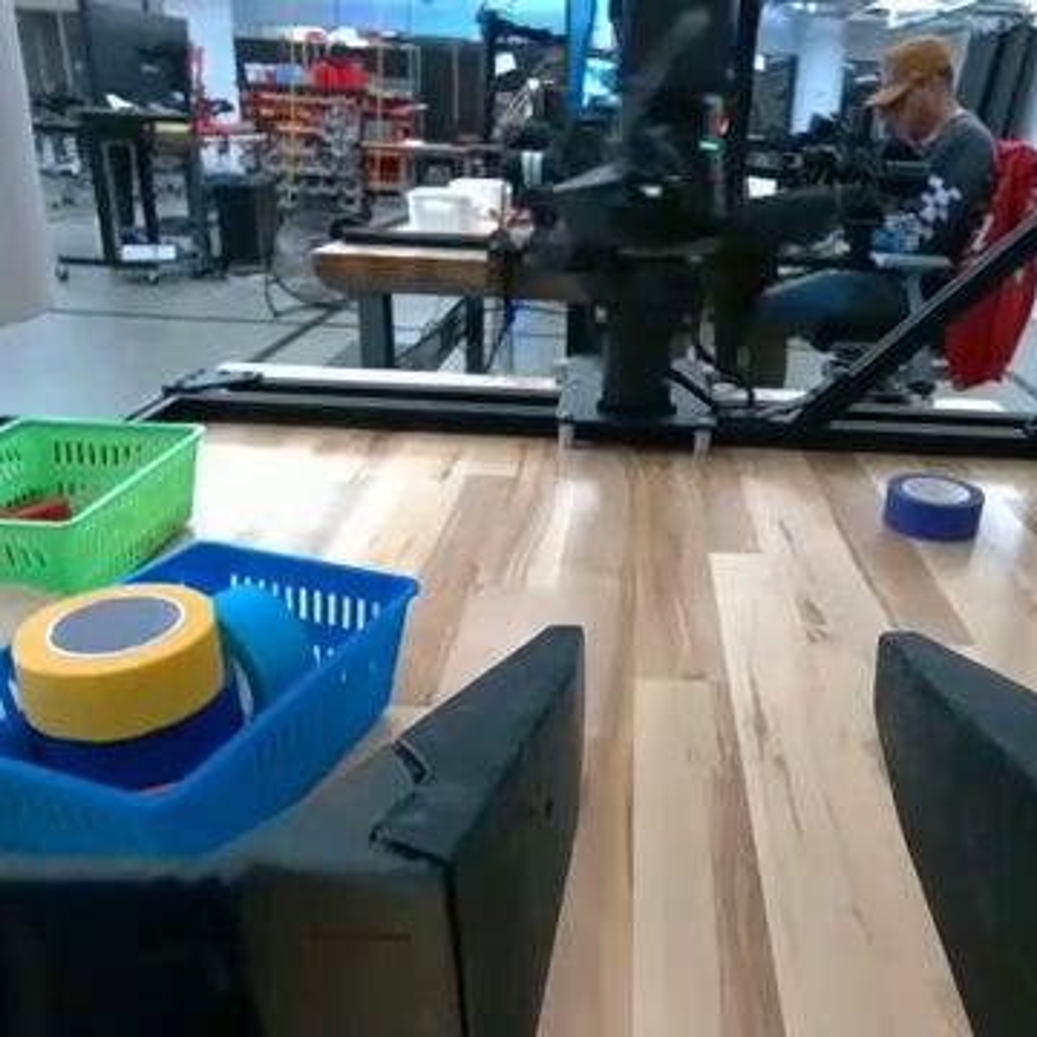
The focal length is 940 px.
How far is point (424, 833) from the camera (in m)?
0.062
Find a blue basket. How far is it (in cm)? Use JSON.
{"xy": [21, 807], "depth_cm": 29.0}
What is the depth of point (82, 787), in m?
0.272
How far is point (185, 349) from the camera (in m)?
3.146
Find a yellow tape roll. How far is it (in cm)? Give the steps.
Pixel: (116, 649)
Endpoints: (105, 591), (131, 739)
Span in pixels = sqrt((131 - 105)**2 + (739 - 591)**2) = 150 px
True span ~ 5.2 cm
Depth = focal length * true span / span in pixels = 940 * 5.2 / 150 = 32.6 cm
